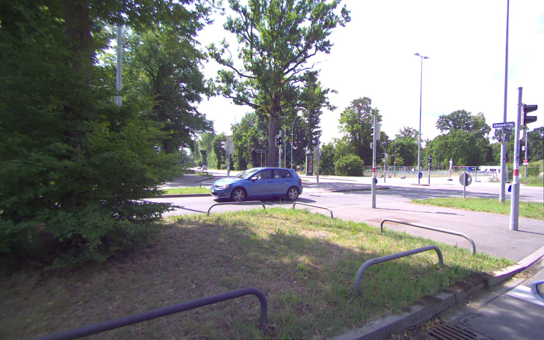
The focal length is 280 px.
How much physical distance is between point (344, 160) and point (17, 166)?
54757 millimetres

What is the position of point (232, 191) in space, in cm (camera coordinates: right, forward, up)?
(-169, 1133, -75)

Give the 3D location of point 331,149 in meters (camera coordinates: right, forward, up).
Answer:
(12.08, 58.25, 4.50)

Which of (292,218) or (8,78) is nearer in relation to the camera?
(8,78)

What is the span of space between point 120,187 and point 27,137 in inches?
56.9

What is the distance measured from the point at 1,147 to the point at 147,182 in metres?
1.57

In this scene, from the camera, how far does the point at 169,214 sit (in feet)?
24.5

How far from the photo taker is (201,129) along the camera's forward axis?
1334 inches

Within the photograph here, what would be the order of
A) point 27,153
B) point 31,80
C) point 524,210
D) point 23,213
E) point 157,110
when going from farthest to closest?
1. point 157,110
2. point 524,210
3. point 31,80
4. point 23,213
5. point 27,153

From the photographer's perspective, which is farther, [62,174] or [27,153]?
[62,174]

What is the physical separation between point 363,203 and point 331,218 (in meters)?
4.30

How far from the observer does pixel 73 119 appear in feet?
12.8

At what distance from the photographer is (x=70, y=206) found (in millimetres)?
3377

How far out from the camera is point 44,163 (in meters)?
3.00

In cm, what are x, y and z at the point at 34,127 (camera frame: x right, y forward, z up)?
(-327, 381, 58)

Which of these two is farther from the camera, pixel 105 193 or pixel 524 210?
pixel 524 210

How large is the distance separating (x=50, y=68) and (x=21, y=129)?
1.05 metres

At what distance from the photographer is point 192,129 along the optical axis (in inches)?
1200

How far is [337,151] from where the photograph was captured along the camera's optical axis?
192ft

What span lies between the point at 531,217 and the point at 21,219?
1208 centimetres

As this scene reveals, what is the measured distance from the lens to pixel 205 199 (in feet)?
37.7

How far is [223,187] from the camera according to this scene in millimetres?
11957

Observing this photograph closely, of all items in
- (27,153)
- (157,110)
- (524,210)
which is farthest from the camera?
(157,110)
